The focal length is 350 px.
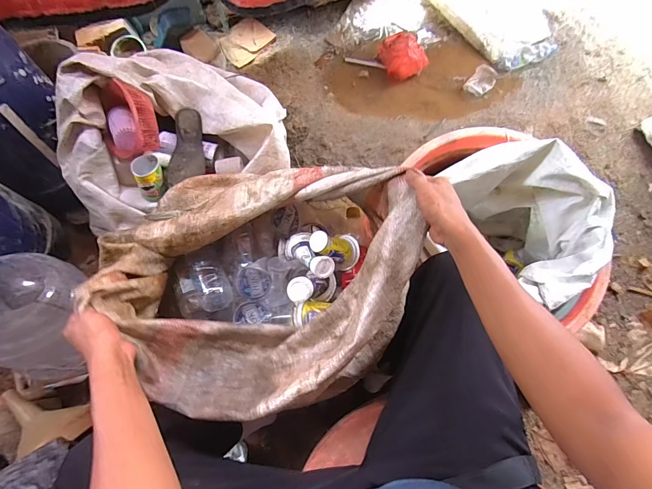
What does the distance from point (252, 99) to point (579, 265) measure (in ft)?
2.913

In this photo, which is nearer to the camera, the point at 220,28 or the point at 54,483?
the point at 54,483

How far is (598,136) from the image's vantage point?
51.04 inches

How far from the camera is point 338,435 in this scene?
62.6 cm

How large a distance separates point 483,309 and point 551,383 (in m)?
0.097

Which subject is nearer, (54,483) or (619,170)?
(54,483)

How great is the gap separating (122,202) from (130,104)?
0.810 ft

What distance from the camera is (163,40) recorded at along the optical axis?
138.2 centimetres

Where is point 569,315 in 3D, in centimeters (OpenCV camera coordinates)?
(60.1, 17.7, 87.3)

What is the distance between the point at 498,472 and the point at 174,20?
1680 millimetres

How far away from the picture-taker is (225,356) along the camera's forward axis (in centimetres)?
57.3

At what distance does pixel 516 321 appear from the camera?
0.382 meters

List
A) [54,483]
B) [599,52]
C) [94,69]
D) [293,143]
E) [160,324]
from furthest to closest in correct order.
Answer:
[599,52] > [293,143] > [94,69] > [54,483] > [160,324]

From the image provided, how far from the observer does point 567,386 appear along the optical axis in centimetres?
33.9

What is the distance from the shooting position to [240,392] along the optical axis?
0.531m

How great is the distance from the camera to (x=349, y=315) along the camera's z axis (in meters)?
0.571

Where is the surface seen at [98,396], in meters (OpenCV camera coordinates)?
(-0.254, 0.170, 0.396)

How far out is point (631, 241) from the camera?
3.916ft

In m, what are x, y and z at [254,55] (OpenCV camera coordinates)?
(-0.291, -0.773, 1.449)

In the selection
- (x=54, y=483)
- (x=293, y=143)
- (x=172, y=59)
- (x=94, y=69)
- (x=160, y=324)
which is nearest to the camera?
(x=160, y=324)

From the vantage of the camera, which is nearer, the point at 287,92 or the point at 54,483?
the point at 54,483

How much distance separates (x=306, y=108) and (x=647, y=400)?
142.8cm

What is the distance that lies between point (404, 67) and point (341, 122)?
1.174ft
